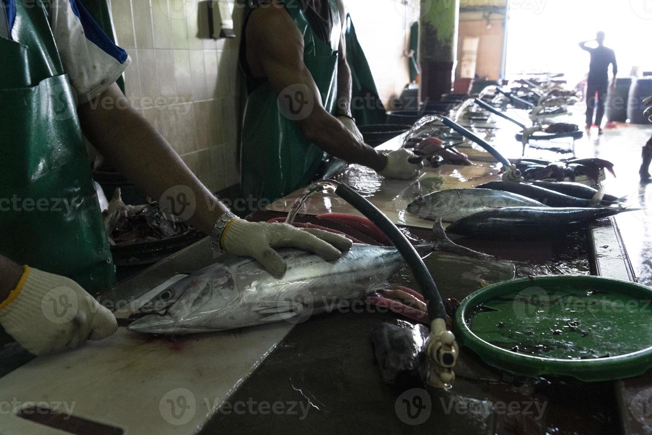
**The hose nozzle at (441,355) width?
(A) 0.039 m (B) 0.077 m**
A

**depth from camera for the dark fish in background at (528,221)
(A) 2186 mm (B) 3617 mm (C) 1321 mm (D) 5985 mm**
C

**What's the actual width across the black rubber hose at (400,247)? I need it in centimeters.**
2.0 cm

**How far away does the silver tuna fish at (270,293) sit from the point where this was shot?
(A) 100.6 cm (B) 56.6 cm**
A

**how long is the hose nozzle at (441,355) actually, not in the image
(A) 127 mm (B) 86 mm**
B

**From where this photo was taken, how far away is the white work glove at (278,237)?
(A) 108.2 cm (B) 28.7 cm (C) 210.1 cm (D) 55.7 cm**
A

